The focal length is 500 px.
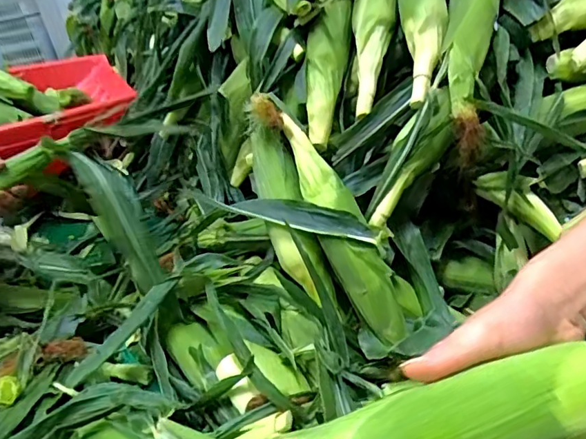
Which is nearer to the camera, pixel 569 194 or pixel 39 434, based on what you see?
pixel 39 434

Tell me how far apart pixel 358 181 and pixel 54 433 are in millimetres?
447

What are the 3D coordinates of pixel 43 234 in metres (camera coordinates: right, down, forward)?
(-0.479, 0.029, 0.951)

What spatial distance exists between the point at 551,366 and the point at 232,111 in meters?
0.617

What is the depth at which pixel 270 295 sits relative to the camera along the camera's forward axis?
61.3cm

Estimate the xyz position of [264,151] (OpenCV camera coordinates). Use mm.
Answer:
(-38, -91, 658)

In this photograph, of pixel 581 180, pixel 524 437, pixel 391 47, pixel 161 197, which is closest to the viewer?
pixel 524 437

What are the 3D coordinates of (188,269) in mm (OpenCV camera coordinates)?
(-131, 62, 621)

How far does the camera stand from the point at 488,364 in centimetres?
27.9

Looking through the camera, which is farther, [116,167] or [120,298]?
[116,167]

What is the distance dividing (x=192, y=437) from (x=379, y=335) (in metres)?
0.226

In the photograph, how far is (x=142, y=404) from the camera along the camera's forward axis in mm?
507

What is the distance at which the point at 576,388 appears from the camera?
0.255m

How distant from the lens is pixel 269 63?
2.172 ft

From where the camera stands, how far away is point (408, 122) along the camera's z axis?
2.005 ft

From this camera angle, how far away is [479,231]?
668mm

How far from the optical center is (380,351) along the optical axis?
0.521 m

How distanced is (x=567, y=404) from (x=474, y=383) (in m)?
0.045

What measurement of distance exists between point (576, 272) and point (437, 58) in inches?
13.82

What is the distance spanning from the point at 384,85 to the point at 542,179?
228 mm

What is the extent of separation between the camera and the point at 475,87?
1.802ft

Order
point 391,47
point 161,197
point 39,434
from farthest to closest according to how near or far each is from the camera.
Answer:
point 161,197
point 391,47
point 39,434

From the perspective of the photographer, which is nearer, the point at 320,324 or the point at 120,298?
the point at 320,324
